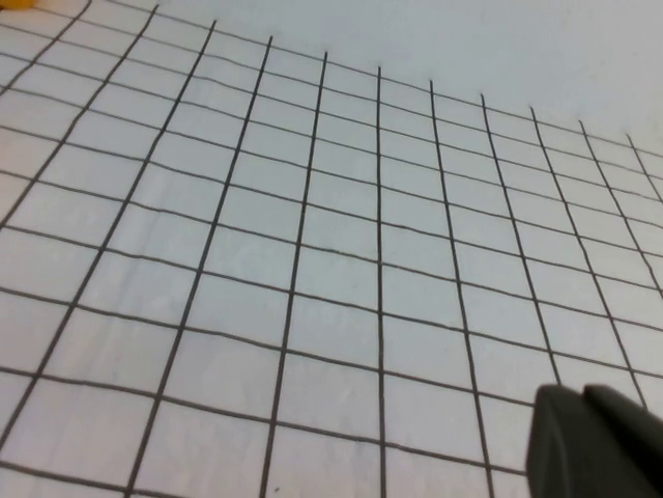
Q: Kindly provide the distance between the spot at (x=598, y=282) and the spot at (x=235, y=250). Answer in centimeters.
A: ~25.1 cm
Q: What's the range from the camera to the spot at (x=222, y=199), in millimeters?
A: I'd say 391 mm.
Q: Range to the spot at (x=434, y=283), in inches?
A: 15.2 in.
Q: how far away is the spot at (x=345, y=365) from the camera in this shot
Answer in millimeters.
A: Estimated at 325 mm.
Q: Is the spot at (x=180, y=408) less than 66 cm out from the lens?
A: yes
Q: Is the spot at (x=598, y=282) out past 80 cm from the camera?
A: no
